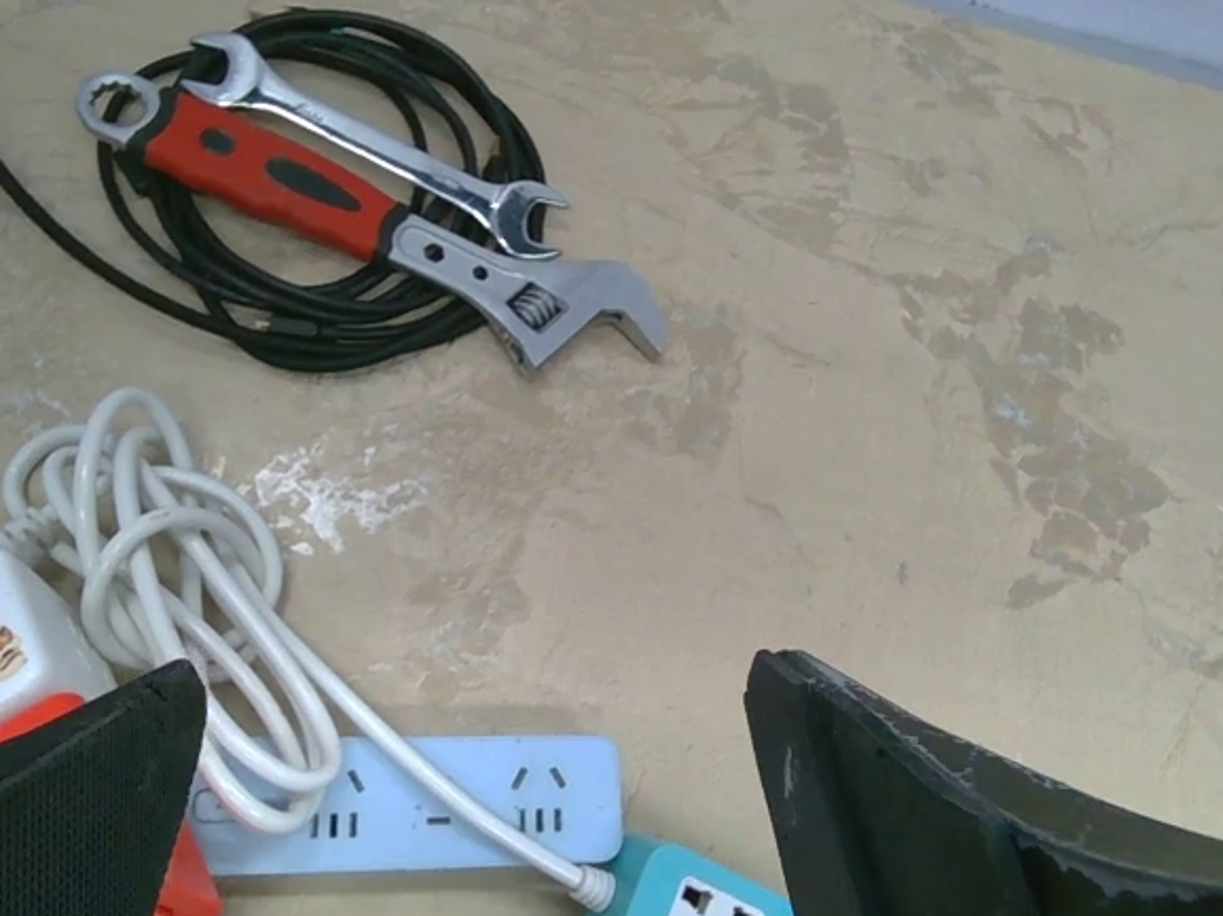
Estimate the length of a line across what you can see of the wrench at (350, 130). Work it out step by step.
Physical size ~ 13.7 cm
Edges: (227, 69), (527, 219)
Size in the image = sqrt((527 - 227)**2 + (219 - 69)**2) = 335 px
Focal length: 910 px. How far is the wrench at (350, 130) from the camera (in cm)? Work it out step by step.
Depth = focal length * physical size / size in the image = 910 * 13.7 / 335 = 37.2 cm
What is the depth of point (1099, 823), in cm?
8.0
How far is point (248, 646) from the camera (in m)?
0.33
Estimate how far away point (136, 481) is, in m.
0.30
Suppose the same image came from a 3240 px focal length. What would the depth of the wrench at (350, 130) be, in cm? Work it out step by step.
Depth = focal length * physical size / size in the image = 3240 * 13.7 / 335 = 132.5 cm
